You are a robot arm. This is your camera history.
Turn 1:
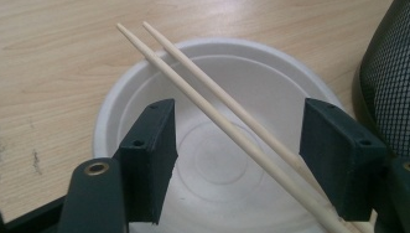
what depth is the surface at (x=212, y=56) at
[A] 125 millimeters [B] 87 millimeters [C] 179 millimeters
C
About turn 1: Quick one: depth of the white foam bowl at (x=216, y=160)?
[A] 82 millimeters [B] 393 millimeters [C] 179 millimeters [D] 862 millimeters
C
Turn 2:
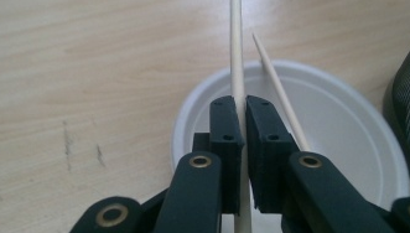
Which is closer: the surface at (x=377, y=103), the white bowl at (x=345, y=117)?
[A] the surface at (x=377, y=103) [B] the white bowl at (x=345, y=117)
B
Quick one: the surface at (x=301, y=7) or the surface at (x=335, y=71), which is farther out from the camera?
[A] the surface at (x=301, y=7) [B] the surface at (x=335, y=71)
A
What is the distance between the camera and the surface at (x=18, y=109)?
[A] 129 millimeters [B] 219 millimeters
B
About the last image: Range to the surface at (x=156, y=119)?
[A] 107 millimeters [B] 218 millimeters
B
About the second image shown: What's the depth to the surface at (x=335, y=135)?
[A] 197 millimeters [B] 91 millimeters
A
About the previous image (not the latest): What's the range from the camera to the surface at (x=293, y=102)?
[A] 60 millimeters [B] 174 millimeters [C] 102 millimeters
B
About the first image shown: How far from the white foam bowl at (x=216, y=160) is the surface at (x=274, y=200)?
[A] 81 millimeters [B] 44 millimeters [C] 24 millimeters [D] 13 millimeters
B
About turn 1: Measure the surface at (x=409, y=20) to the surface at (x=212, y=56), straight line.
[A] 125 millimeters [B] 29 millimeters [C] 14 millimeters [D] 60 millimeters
A
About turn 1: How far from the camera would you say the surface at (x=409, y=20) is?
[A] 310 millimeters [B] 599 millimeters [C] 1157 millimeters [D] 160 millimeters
D
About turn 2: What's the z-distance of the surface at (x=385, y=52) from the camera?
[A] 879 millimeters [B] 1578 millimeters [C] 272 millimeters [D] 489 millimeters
C
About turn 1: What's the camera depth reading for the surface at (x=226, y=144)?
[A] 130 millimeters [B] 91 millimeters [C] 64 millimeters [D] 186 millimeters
D
